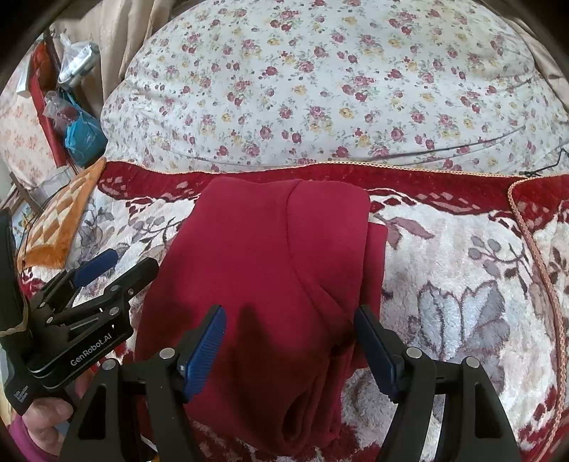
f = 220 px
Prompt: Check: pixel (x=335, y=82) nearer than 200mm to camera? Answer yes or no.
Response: no

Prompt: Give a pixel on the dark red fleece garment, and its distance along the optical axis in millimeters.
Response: (x=270, y=270), 156mm

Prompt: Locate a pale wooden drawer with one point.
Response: not visible

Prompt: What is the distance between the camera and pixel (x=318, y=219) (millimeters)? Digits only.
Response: 174

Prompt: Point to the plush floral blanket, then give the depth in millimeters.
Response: (x=462, y=270), 186mm

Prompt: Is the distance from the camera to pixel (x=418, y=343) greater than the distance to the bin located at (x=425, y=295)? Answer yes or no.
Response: not in this picture

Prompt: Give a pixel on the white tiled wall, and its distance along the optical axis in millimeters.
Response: not in this picture

